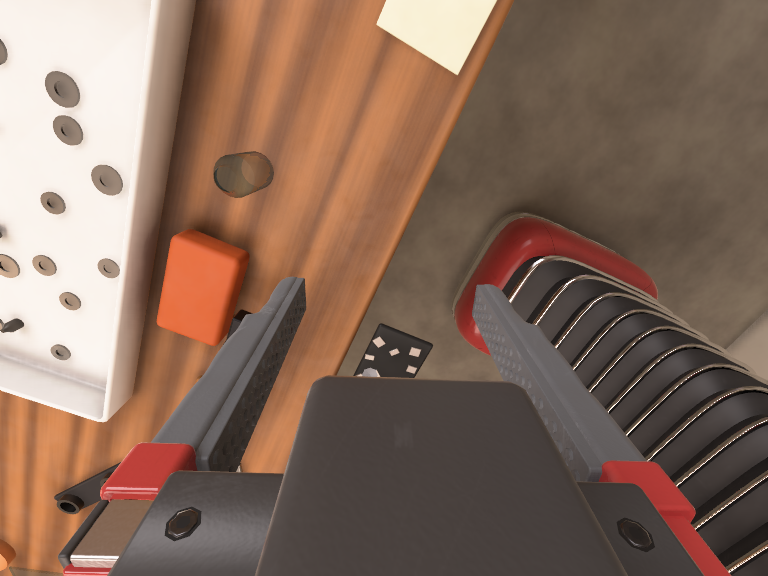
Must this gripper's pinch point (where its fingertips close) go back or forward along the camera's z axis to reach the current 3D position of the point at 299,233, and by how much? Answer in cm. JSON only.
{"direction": "forward", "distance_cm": 24.8}

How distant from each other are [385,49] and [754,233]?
4.814 ft

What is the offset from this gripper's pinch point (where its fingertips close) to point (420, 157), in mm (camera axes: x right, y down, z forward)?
(36, -145, 207)

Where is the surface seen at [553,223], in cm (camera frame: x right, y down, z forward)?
(51.9, -19.8, 106.7)

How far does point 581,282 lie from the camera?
89.4 centimetres

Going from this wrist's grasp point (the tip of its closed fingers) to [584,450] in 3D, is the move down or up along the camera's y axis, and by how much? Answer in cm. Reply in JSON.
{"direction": "down", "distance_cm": 3.3}

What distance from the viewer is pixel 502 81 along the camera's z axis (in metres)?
1.002

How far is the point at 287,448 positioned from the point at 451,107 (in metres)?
0.543

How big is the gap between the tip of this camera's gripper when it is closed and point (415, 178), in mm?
251

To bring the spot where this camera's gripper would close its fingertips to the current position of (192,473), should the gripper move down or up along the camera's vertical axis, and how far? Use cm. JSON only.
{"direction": "down", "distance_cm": 2.7}

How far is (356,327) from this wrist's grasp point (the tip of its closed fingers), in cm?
30.6

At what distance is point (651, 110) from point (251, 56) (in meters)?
1.168

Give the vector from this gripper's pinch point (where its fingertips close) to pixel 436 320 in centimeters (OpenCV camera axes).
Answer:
(19.8, 12.0, 116.7)

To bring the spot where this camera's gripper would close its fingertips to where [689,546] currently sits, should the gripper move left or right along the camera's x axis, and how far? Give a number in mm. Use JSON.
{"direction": "right", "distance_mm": 51}

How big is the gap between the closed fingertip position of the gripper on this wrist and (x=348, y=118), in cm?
26.8

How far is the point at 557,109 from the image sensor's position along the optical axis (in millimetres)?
1025

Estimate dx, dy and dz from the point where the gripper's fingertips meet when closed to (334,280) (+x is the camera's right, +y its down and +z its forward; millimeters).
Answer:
(-66, -14, 271)

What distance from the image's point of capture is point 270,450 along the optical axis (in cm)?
57.1

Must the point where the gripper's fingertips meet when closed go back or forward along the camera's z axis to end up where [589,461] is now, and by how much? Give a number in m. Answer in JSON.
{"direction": "back", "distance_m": 0.092}

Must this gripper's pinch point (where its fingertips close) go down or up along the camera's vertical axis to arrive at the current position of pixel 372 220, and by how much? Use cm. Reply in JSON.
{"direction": "up", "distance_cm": 8.3}
